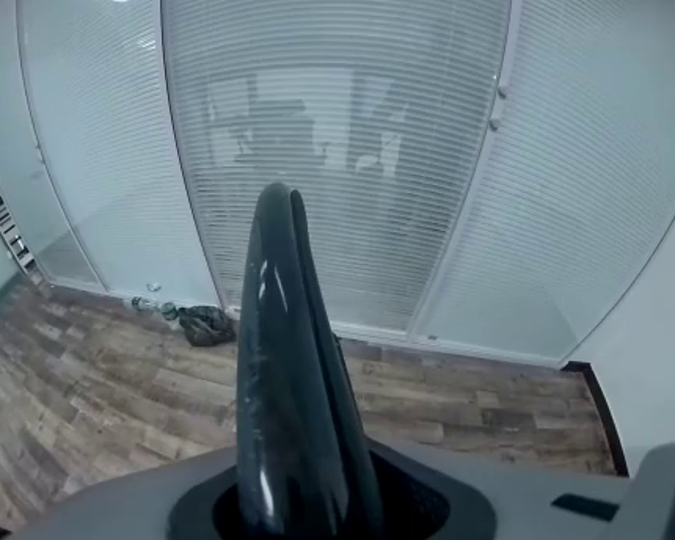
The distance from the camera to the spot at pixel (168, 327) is 126.9 cm.
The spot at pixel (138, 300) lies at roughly 133.4 cm from the camera.
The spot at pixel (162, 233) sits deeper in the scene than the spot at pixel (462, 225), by 17.7 cm.
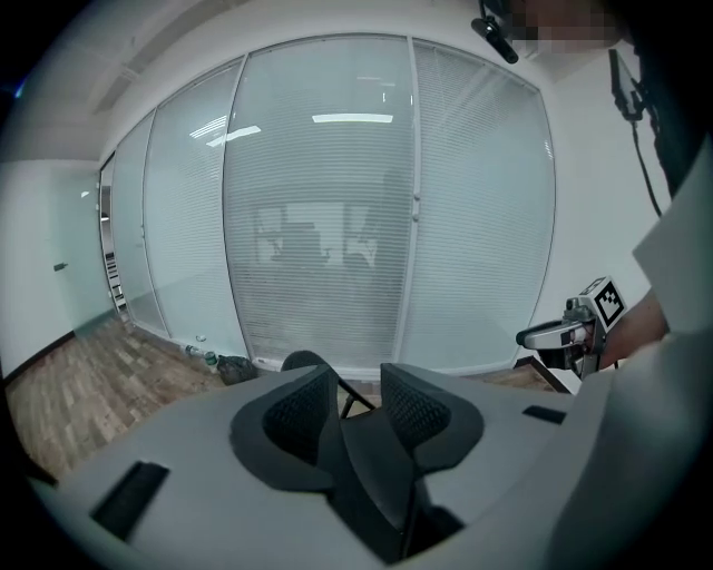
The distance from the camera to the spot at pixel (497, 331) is 102.8 cm.
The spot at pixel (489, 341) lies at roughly 105.5 cm from the camera.
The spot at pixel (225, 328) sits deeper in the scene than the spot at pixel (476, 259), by 19.5 cm.
